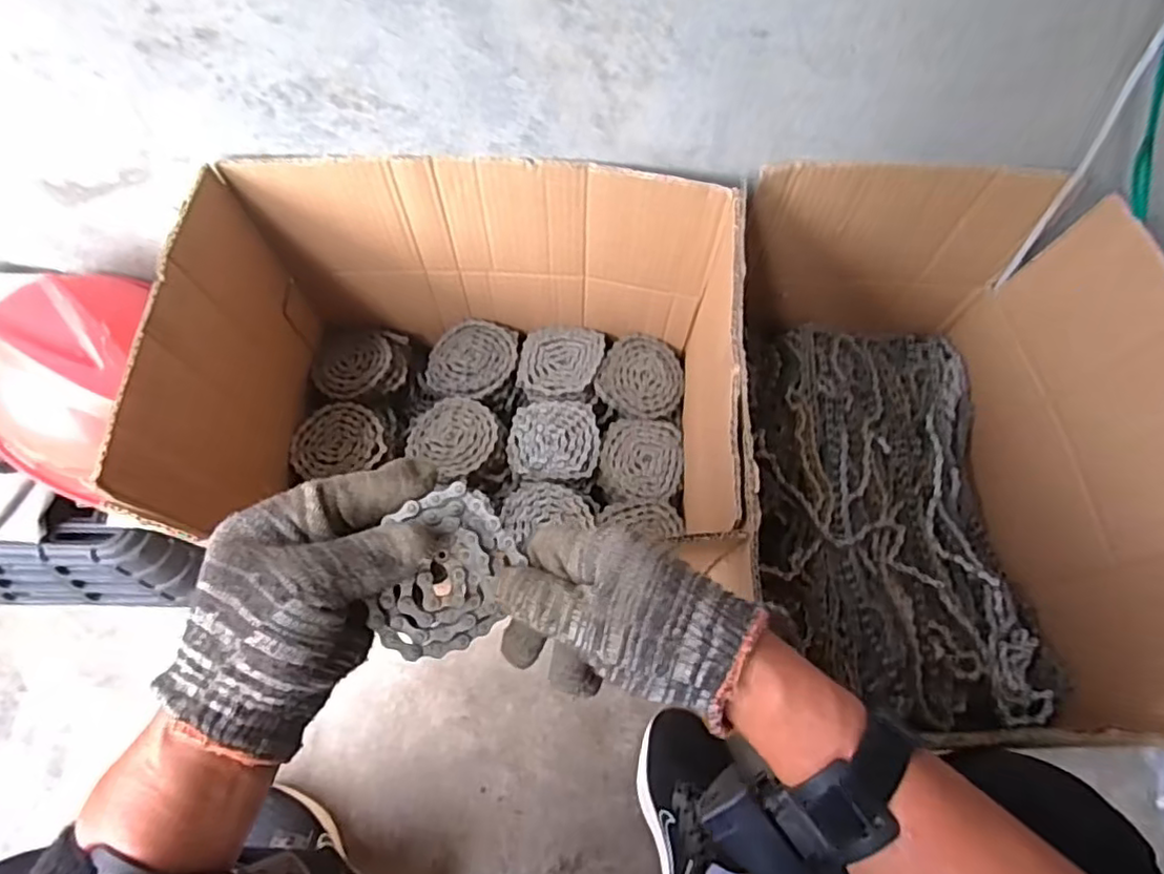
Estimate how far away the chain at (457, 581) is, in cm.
33.4
